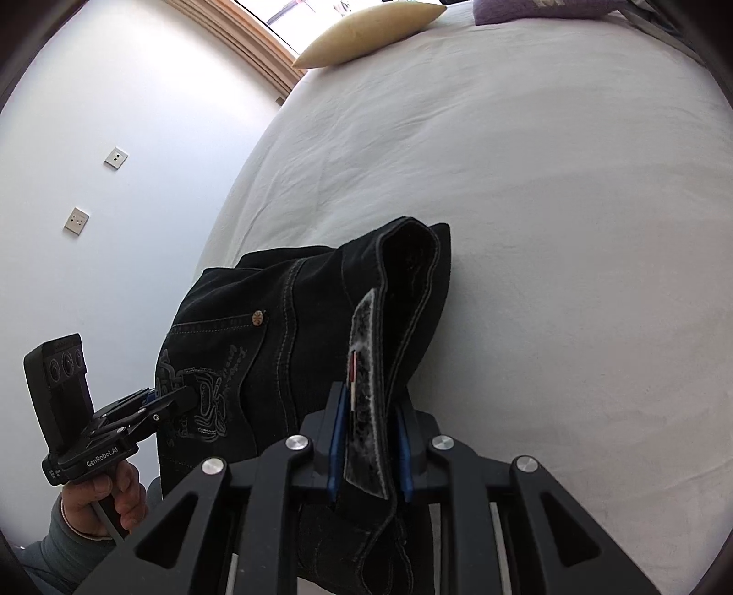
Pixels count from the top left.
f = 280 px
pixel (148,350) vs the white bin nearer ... no white bin visible
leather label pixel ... (366,366)
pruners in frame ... false
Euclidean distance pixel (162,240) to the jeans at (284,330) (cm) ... 113.7
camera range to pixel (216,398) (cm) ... 18.2
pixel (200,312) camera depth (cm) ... 20.4
